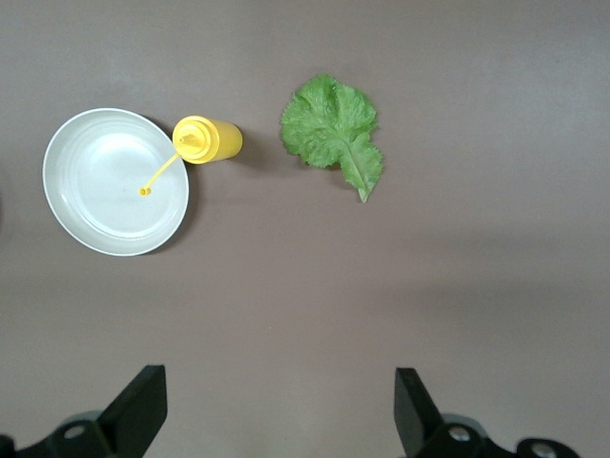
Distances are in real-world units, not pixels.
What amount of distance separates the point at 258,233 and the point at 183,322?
7.20 inches

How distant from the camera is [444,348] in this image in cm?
58.4

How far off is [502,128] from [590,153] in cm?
12.4

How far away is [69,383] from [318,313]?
0.42 m

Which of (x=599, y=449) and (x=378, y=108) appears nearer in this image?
(x=378, y=108)

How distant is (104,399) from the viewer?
627 mm

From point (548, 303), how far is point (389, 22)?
452 millimetres

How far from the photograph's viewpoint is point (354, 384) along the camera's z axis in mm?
603

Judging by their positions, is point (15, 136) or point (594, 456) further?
point (594, 456)

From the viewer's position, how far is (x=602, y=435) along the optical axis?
23.73 inches

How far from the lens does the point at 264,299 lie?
579mm

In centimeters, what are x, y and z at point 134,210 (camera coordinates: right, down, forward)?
(-24.0, -2.6, 55.2)

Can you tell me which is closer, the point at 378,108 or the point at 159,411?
the point at 159,411

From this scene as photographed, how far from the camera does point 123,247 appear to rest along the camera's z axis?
1.811ft

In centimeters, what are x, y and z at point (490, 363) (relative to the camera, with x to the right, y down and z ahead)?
(28.2, 20.5, 58.5)

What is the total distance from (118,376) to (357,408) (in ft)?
1.25

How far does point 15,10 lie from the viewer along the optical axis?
51.1 centimetres

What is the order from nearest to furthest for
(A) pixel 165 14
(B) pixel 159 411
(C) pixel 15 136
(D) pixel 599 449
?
(B) pixel 159 411 → (A) pixel 165 14 → (C) pixel 15 136 → (D) pixel 599 449

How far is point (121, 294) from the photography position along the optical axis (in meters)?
0.59

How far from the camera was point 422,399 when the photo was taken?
4.78 inches

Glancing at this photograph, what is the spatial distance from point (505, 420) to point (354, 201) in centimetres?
42.5

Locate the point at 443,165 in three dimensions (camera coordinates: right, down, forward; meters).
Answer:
(0.188, -0.086, 0.528)

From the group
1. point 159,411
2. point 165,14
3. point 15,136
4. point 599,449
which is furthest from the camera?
point 599,449
